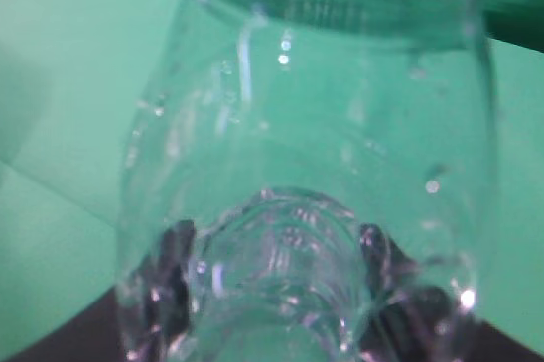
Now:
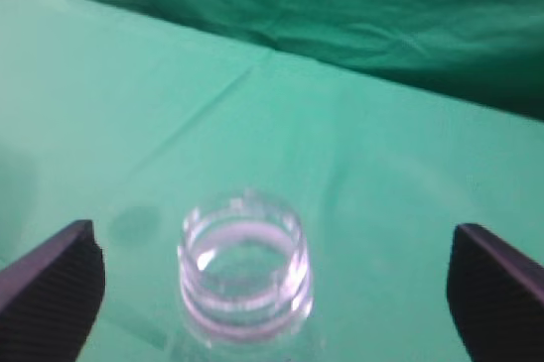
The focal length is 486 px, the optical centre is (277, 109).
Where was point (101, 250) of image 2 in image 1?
on the gripper
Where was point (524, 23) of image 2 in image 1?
out of view
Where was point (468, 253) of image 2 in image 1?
on the gripper
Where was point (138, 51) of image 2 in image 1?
out of view
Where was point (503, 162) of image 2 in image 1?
out of view
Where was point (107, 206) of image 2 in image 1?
[123, 120]
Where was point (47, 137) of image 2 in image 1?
[63, 49]
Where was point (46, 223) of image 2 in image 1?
[55, 130]
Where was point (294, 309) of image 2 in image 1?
moved
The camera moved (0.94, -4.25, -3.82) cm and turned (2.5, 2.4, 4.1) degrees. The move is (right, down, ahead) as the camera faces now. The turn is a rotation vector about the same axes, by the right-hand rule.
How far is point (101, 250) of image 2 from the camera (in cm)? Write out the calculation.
Same point in image 1: it moves with the camera, so can't triangulate
Depth by eye ≈ 9.9 cm
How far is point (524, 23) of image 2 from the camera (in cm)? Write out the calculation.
Same point in image 1: out of view, so can't triangulate
Depth by eye ≈ 45.5 cm
